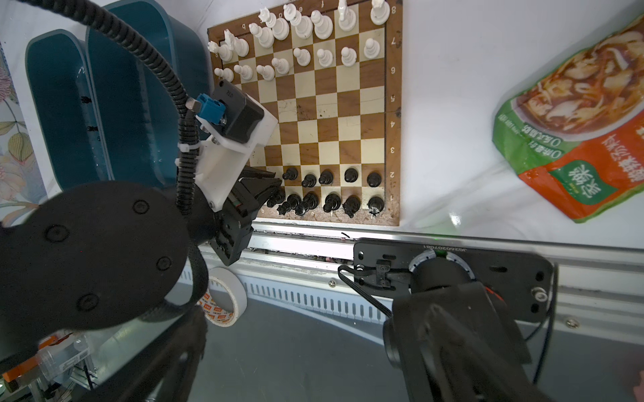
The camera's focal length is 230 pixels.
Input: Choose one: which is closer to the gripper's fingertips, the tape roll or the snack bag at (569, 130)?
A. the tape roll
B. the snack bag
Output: B
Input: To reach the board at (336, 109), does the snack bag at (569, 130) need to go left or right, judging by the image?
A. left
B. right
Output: A
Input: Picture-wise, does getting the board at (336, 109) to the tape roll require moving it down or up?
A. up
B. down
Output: B
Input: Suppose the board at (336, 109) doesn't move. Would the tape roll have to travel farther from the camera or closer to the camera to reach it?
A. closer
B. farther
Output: A
